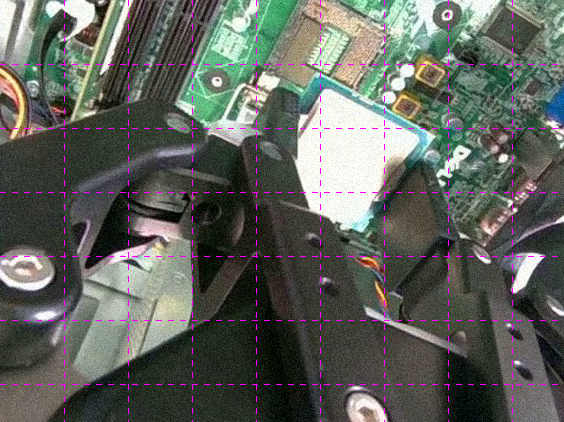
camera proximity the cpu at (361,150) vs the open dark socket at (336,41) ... the cpu
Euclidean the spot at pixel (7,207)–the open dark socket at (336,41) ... 187 millimetres
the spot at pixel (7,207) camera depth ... 72 millimetres
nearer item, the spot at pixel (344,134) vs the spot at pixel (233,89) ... the spot at pixel (344,134)
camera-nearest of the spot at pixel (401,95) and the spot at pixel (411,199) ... the spot at pixel (411,199)
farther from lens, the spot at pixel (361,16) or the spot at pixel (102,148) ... the spot at pixel (361,16)
